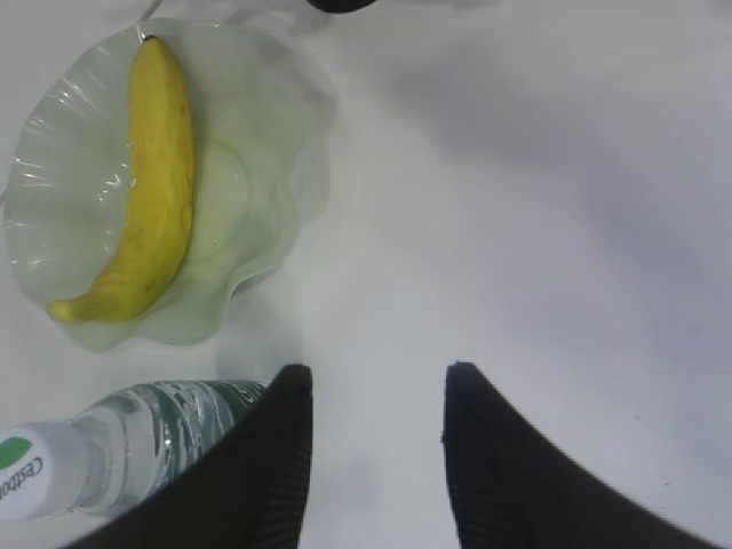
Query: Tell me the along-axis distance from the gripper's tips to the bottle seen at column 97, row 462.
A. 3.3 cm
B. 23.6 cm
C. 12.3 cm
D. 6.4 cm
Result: D.
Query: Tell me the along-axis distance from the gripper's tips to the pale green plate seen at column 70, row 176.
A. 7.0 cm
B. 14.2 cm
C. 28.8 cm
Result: C.
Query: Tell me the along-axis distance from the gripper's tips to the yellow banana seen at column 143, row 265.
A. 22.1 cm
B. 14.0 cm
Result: A.
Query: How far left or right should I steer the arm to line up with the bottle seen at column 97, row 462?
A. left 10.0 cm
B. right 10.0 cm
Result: A.
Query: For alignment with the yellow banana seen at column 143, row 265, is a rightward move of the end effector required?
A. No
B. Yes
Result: A.
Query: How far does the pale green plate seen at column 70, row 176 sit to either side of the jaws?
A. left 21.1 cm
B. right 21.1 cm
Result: A.
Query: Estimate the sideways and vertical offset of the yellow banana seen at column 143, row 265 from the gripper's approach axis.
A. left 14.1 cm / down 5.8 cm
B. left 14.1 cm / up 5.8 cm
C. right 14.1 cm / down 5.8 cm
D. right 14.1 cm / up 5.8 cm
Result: A.
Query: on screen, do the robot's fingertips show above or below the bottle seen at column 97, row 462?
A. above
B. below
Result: A.
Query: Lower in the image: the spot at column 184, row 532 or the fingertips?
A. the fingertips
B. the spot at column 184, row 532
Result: B.
